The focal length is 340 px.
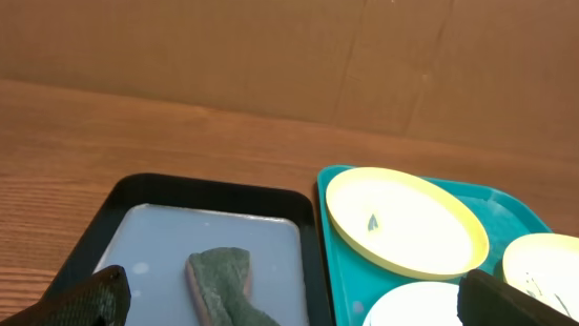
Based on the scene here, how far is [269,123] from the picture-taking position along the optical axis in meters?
0.595

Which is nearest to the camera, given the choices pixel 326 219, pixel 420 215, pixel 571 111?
pixel 326 219

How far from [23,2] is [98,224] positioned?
1.446 ft

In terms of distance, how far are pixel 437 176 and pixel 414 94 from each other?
17.1 cm

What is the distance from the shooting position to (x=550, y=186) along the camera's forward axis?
57.9 centimetres

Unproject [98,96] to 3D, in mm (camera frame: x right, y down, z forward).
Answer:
(-315, -110, 565)

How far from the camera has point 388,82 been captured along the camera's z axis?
0.610 m

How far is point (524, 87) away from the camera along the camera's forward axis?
631 millimetres

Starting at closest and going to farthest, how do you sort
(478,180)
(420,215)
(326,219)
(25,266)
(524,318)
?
(524,318) → (25,266) → (326,219) → (420,215) → (478,180)

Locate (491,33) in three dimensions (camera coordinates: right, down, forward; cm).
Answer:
(34.7, -22.4, 57.7)

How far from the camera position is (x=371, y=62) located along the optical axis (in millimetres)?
590

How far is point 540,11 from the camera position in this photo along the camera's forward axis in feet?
1.852

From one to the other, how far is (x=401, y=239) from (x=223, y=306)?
0.701ft

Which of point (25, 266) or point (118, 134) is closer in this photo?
point (25, 266)

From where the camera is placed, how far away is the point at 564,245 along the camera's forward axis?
0.395 metres

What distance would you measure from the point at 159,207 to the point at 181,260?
75mm

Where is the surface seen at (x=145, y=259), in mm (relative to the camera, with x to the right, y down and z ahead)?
(-123, 82, 293)

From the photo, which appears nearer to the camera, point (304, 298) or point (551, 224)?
point (304, 298)

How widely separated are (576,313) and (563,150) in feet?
1.702

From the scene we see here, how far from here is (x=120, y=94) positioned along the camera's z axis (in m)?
0.590

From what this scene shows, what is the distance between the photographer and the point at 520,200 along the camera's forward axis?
1.689 ft

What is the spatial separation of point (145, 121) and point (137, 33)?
0.487 feet

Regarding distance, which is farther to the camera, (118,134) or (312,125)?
(312,125)
